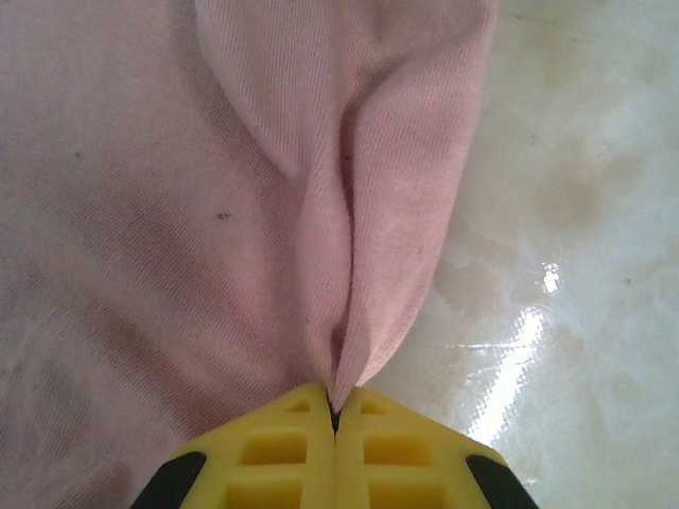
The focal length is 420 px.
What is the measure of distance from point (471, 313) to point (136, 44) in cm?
11.0

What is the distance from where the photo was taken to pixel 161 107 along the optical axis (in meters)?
0.105

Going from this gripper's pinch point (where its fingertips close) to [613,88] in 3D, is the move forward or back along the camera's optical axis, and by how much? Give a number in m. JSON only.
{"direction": "forward", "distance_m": 0.019}

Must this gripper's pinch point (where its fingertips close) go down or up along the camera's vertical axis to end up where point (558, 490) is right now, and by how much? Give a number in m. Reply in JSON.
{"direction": "down", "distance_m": 0.020}

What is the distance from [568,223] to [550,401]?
0.147ft

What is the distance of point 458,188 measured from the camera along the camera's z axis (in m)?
0.106

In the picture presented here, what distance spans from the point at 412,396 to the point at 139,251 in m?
0.073

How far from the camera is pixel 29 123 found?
4.05 inches

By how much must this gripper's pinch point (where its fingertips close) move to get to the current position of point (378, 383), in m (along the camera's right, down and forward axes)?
(0.010, -0.005, 0.004)

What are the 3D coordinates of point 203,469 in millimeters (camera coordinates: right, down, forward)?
(-19, 31, 60)

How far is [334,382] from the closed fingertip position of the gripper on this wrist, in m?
0.013

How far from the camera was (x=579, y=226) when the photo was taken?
0.348 ft

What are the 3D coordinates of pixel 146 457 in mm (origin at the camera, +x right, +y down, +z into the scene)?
(-40, 43, 88)

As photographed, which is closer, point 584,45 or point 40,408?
point 40,408

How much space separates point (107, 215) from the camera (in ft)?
0.328

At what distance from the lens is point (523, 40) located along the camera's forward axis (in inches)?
4.44

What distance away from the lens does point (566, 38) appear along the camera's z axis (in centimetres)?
11.4

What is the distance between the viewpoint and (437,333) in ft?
0.330

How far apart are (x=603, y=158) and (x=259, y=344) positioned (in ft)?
0.329

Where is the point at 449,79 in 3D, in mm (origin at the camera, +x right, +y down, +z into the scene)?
(25, -38, 88)

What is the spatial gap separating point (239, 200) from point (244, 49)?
34 millimetres

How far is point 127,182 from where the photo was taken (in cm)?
10.1
